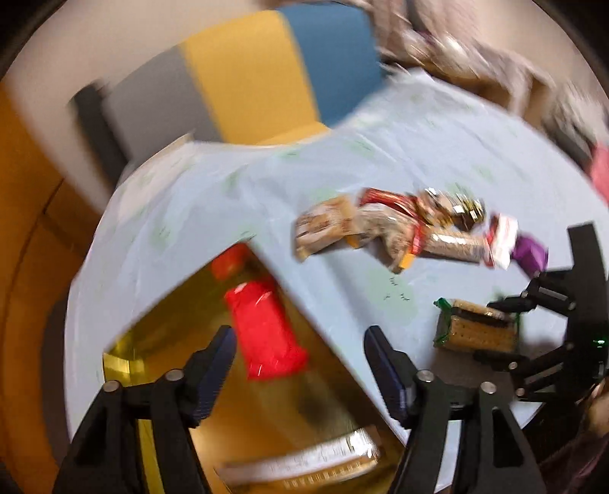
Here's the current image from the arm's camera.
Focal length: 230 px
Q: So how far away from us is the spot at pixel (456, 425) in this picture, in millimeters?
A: approximately 150 mm
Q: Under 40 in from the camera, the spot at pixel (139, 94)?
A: yes
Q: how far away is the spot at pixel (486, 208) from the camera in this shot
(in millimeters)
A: approximately 268 mm
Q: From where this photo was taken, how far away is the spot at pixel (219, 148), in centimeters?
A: approximately 62.8 cm
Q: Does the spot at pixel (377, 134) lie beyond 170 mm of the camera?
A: yes
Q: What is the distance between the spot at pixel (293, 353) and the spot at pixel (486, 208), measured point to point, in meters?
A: approximately 0.345 m
